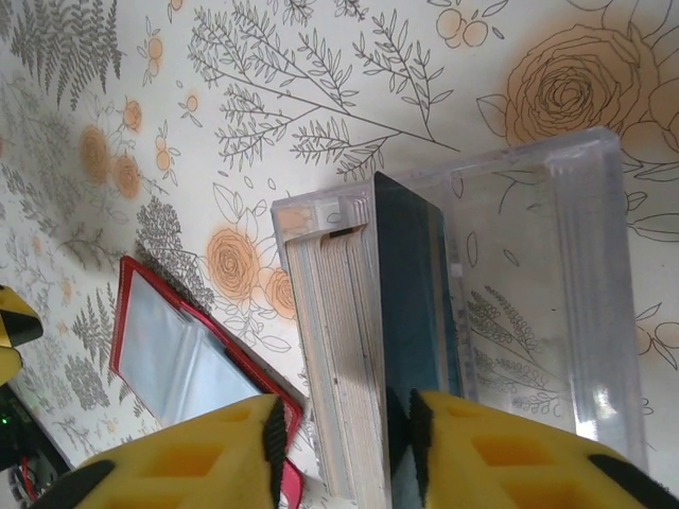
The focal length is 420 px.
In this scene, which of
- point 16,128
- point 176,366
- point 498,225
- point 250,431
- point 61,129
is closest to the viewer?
point 250,431

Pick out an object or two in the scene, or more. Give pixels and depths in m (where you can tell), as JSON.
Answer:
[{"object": "open red holder", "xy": [171, 355], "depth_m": 0.258}, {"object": "flowered desk", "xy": [319, 74], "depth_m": 0.174}, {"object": "clear case", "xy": [530, 287]}]

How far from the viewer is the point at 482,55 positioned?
5.43 inches

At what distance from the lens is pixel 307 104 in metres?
0.180

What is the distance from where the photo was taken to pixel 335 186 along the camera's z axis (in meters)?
0.180

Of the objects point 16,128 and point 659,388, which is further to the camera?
point 16,128

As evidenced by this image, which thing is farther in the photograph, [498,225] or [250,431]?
[498,225]

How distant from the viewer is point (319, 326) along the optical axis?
0.123 m

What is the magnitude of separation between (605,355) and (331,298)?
92 millimetres

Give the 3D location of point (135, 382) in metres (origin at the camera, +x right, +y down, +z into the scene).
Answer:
(-0.147, 0.091, 0.291)

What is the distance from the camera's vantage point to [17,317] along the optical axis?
256 millimetres

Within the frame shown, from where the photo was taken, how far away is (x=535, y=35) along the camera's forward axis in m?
0.128

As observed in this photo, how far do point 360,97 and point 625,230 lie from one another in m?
0.105

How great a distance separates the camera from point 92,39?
262mm

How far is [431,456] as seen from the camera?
0.240 ft

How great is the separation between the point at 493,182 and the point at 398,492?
102mm

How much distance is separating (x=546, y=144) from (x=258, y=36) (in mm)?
135

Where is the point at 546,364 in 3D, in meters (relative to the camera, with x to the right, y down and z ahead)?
(0.071, 0.038, 0.144)
